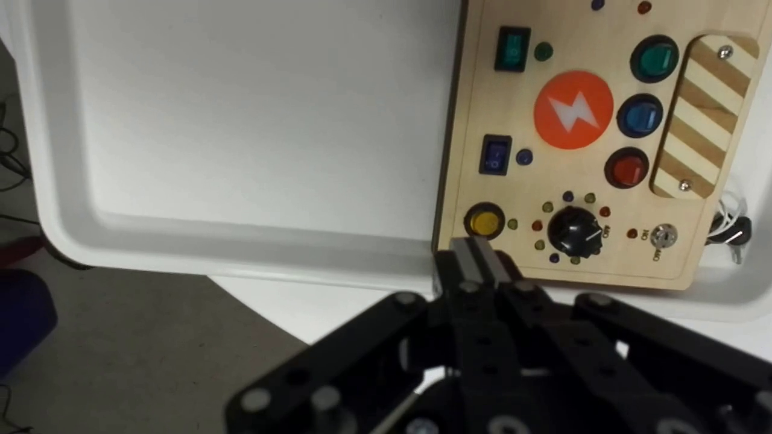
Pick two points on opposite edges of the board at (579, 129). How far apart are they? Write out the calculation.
Actual size ≈ 15.0 cm
Edge pixels: (452, 113), (735, 150)
Apparent size = √((735 − 452)² + (150 − 113)²) = 285 px
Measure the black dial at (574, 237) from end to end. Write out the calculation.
Actual size ≈ 2.8 cm
Edge pixels: (573, 257), (577, 207)
Apparent size = √((577 − 573)² + (257 − 207)²) = 50 px
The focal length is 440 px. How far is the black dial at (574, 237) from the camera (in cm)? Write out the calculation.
Distance from the camera = focal length × actual size / apparent size = 440 × 2.8 / 50 = 24.6 cm
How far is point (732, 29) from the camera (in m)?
0.22
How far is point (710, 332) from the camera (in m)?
0.31
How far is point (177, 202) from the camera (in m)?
0.28
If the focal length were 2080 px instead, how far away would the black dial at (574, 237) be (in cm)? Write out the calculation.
Distance from the camera = focal length × actual size / apparent size = 2080 × 2.8 / 50 = 116.5 cm
